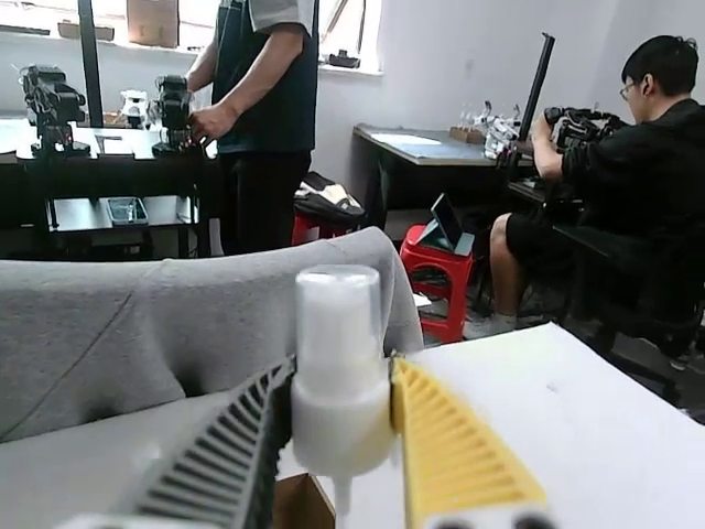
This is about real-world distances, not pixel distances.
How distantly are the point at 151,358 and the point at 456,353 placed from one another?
414mm

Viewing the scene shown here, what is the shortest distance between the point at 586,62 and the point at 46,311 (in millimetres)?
3328

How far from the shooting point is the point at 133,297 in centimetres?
50.9

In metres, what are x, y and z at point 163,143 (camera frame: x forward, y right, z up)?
(1.152, -0.441, 0.283)

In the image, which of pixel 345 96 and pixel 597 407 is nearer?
pixel 597 407

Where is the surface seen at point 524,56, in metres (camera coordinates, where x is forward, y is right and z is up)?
(2.858, 0.973, 1.199)

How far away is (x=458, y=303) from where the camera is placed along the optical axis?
1.951 meters

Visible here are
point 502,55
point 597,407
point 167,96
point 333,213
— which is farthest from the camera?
point 502,55

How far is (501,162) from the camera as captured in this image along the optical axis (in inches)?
90.76

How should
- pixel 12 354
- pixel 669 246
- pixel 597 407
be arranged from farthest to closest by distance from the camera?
pixel 669 246, pixel 597 407, pixel 12 354

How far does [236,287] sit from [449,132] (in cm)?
237.4

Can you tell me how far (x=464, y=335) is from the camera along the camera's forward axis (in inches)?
77.29

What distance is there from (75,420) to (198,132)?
70.7cm

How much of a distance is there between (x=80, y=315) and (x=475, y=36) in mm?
2699

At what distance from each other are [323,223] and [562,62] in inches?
75.57

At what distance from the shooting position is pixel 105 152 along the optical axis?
3.470 ft

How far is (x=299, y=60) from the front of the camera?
1156 mm

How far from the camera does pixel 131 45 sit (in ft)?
6.319

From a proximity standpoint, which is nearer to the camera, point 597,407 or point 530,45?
point 597,407

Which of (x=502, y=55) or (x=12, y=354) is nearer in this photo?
(x=12, y=354)

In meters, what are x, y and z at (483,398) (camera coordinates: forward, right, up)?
(0.645, 0.166, -0.171)

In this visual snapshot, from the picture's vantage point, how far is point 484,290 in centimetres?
223.8

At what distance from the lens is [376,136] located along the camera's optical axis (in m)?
2.441
